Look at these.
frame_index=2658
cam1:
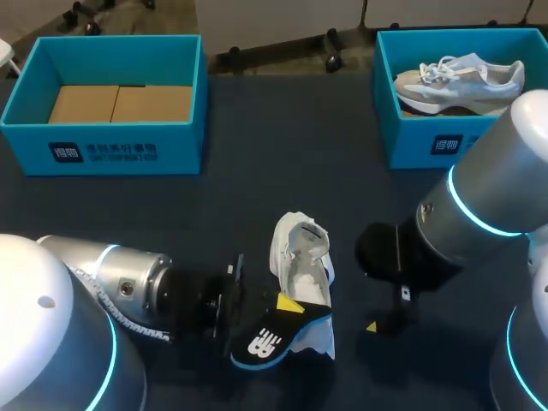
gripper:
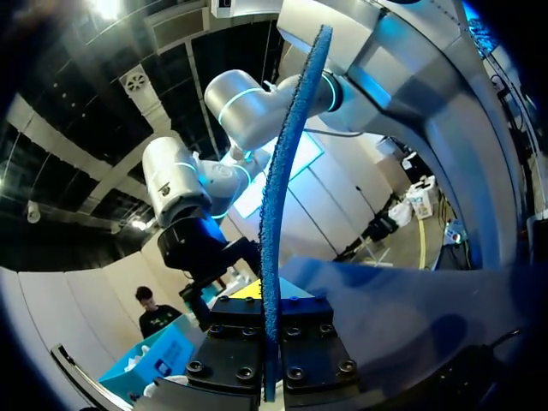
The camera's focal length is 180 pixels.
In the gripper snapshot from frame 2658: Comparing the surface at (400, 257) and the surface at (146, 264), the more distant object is the surface at (146, 264).
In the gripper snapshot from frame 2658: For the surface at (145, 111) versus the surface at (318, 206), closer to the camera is the surface at (318, 206).
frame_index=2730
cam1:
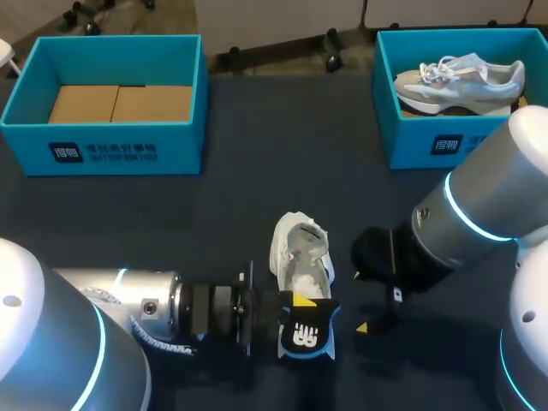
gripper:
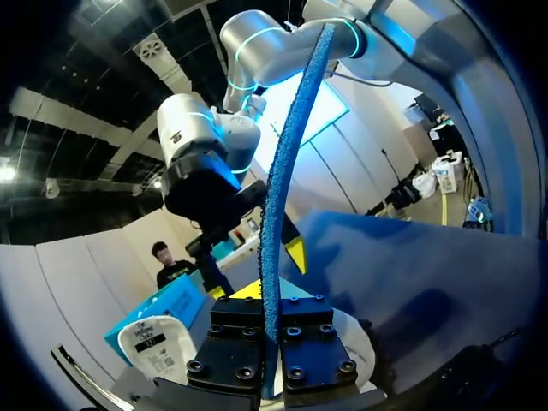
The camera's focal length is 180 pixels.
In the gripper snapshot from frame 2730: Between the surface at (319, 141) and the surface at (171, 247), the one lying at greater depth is the surface at (171, 247).
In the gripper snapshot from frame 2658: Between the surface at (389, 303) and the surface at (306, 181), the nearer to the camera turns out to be the surface at (389, 303).
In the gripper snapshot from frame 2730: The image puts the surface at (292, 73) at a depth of 0.3 meters.
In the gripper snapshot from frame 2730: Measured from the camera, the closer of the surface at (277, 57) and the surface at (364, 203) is the surface at (277, 57).
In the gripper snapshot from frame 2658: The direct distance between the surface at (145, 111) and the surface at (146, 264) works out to 2.9 meters.
